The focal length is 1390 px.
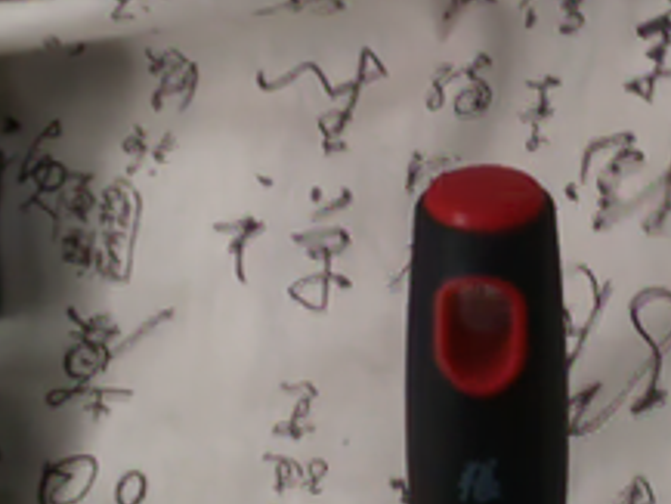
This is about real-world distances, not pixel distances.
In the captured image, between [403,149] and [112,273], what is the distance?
0.10 metres

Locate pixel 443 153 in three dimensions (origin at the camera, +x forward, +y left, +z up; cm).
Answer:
(41.1, -3.2, 2.9)

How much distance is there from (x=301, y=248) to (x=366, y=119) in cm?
4.4

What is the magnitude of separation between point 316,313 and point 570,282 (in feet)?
0.26

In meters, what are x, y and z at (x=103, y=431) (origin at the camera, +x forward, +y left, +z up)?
(0.442, 0.071, -0.055)

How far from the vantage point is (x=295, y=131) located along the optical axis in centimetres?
42.5

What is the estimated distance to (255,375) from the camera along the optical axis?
427 millimetres

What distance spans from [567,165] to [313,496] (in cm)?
12.4

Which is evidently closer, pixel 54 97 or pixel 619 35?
pixel 619 35

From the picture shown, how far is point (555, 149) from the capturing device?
1.324ft

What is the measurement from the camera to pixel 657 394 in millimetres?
391

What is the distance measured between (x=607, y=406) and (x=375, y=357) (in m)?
0.07

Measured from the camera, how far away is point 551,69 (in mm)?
405

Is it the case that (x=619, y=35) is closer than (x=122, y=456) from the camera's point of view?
Yes

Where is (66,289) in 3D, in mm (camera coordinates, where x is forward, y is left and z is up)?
(447, 82, -12)

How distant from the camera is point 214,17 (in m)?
0.40

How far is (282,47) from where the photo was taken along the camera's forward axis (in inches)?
16.98

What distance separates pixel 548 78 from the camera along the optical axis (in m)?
0.41

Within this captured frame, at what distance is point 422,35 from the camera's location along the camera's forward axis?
412 mm

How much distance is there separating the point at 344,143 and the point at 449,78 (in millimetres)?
37
